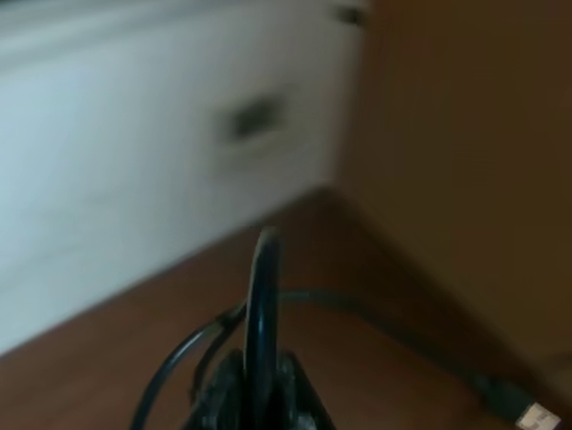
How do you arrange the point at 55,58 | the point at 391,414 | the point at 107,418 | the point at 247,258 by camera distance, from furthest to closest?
the point at 247,258
the point at 391,414
the point at 107,418
the point at 55,58

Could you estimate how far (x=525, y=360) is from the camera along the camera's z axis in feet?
2.153

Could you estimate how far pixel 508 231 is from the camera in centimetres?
59.2

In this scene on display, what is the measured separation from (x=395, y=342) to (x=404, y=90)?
0.335 metres

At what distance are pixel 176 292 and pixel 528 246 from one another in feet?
1.490

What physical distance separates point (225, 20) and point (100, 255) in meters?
0.320

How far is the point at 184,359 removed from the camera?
61.2 cm

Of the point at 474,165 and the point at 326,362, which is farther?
the point at 326,362

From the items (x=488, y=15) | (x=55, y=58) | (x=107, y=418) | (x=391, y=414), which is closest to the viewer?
(x=55, y=58)

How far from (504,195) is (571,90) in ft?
0.472

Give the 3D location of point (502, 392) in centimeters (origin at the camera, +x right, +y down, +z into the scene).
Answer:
(27.5, 22.5, 63.1)

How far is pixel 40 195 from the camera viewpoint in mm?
478

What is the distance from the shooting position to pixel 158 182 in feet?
1.903

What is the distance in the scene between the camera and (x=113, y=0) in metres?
0.430

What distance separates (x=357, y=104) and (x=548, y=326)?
0.381 m

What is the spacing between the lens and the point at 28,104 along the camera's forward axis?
1.345 ft

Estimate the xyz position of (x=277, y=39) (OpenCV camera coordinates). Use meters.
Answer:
(-0.011, -0.206, 0.563)

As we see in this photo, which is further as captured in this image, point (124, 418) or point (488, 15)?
point (124, 418)

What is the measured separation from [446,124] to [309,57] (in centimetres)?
19.0

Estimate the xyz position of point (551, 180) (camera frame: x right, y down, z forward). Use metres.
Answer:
(0.280, -0.036, 0.524)

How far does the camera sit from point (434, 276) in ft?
2.384

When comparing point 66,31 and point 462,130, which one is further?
point 462,130

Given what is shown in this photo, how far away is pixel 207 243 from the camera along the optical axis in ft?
2.411
